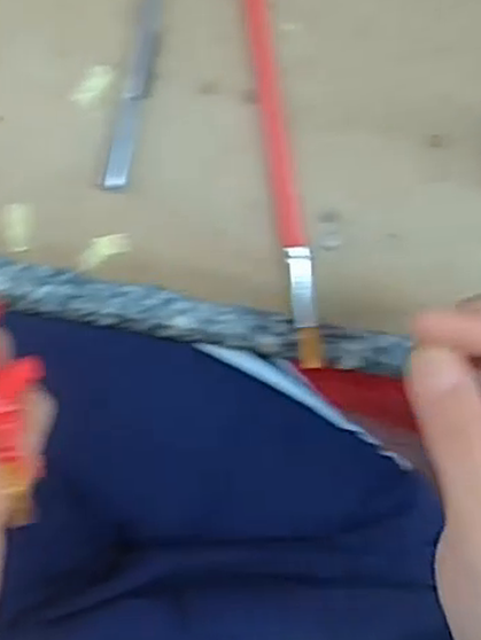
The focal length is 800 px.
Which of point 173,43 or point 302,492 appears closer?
point 173,43

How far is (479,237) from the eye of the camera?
0.353 m

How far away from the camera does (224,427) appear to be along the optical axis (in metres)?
0.449

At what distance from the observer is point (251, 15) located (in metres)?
0.319

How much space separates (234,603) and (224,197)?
228 mm

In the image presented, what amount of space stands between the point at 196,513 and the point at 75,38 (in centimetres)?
26.3

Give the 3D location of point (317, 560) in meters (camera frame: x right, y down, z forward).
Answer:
(0.038, 0.124, 0.432)

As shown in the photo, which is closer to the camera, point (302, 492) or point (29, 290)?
point (29, 290)

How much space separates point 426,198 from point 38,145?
0.540 ft

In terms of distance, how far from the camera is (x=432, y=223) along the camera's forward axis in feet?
1.145

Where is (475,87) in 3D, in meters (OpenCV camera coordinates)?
(0.099, -0.099, 0.345)

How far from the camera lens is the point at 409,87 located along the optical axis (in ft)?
1.117

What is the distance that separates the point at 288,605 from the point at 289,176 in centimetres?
22.9

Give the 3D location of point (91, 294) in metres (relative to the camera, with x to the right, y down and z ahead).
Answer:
(-0.062, -0.011, 0.324)

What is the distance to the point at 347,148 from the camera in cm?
33.7

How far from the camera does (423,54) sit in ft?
1.118

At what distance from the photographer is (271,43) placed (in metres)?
0.322

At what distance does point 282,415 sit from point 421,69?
19.5 centimetres

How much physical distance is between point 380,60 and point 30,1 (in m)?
0.147

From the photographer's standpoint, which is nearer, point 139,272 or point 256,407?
point 139,272

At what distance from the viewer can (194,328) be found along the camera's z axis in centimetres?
33.5
